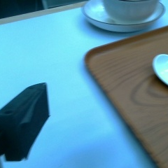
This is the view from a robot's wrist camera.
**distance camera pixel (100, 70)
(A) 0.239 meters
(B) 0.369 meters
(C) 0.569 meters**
(A) 0.239 meters

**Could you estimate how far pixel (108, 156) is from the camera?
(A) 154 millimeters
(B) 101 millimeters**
(A) 154 millimeters

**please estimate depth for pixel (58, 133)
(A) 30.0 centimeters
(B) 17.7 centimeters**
(B) 17.7 centimeters

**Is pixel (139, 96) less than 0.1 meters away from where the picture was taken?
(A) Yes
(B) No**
(B) No

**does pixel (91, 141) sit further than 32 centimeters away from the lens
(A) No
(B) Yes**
(A) No

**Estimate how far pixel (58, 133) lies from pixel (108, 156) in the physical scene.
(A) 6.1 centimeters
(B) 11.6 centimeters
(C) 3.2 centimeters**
(A) 6.1 centimeters

